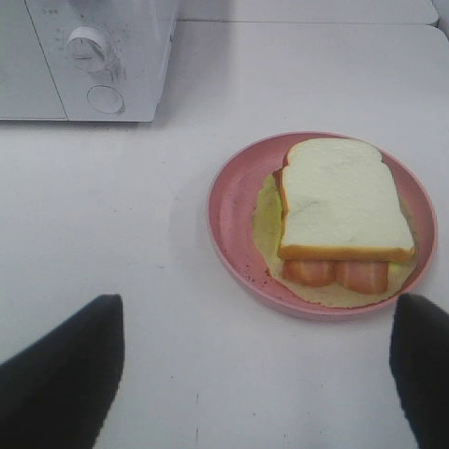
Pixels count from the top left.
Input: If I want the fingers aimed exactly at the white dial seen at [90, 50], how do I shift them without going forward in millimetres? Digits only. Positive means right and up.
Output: -146, +52
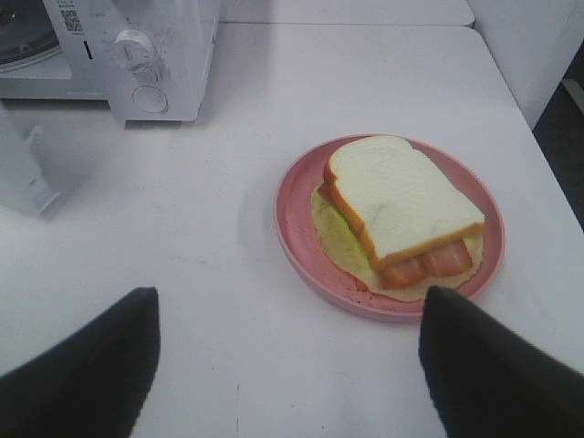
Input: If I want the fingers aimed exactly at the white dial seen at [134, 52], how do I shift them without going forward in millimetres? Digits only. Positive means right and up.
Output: -140, +49
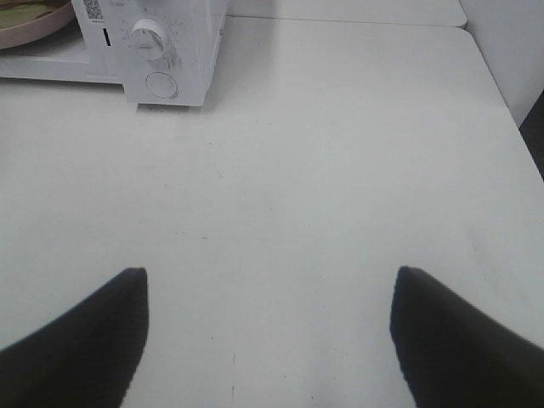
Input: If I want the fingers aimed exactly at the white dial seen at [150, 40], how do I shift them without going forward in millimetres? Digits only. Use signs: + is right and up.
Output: -116, +57
